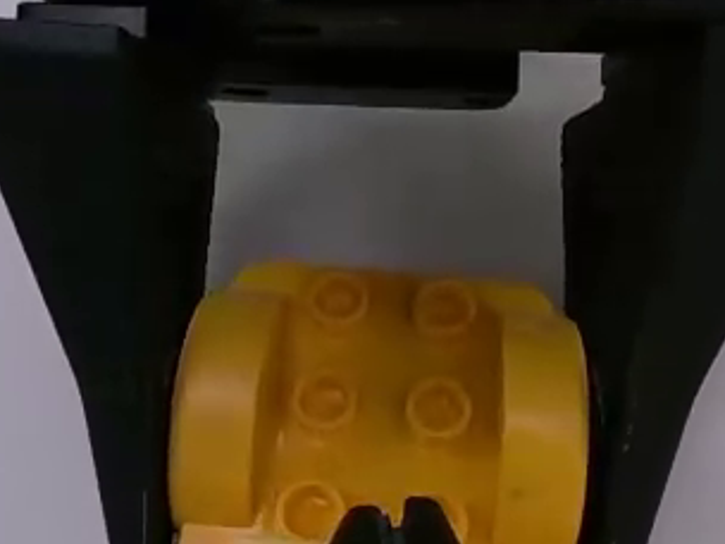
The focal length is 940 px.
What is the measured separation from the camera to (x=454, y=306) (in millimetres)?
127

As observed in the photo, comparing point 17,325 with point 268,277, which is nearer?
point 268,277

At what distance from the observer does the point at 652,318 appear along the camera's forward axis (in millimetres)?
113

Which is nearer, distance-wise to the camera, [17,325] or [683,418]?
[683,418]

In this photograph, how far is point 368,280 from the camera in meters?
0.13

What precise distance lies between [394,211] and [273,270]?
0.150 feet

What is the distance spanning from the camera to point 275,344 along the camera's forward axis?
12.1 centimetres

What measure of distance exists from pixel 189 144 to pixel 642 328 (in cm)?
6.2

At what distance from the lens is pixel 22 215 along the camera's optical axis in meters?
0.11

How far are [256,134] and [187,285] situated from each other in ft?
0.21

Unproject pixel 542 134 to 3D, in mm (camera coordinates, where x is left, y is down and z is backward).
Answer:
(-35, -27, -181)

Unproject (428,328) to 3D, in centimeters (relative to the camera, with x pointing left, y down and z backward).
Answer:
(-0.9, 0.7, -12.4)

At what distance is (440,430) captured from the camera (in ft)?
0.39

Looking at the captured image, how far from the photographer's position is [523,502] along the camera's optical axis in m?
0.11

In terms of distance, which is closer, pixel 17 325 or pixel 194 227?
pixel 194 227

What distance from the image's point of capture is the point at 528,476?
0.11m

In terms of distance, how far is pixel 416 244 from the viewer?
169 millimetres

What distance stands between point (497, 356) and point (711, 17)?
0.165ft

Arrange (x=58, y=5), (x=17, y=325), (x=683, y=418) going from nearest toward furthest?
(x=58, y=5) → (x=683, y=418) → (x=17, y=325)

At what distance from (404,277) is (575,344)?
0.082 feet

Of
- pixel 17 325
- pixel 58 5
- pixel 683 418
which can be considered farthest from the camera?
pixel 17 325

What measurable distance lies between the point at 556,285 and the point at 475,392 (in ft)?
0.16

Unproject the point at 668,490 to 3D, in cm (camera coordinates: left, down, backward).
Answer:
(-4.8, 3.4, -14.5)
